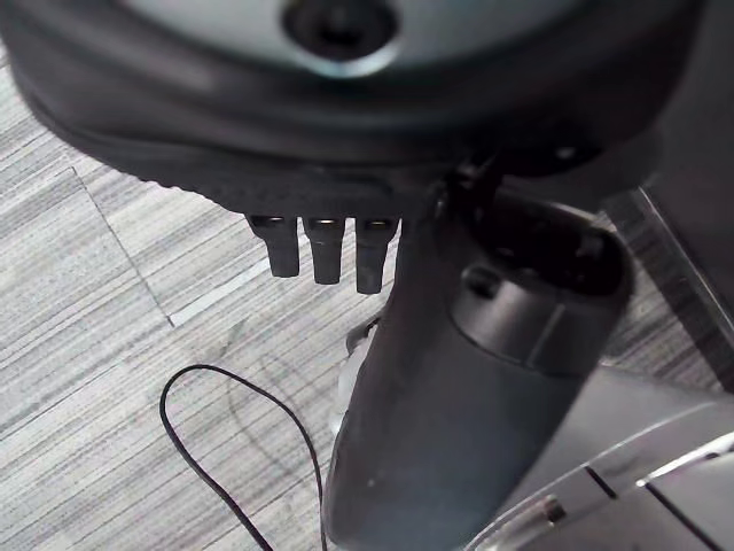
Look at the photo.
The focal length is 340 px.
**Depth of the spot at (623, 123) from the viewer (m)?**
0.046 m from the camera.

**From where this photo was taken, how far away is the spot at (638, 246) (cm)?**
The depth is 61.3 cm.

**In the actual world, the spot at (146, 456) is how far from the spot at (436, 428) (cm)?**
68.6 cm

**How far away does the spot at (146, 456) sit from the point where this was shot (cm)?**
Roughly 57.8 cm from the viewpoint.

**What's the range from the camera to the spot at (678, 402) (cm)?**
15.4 cm.

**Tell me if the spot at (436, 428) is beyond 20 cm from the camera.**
No.

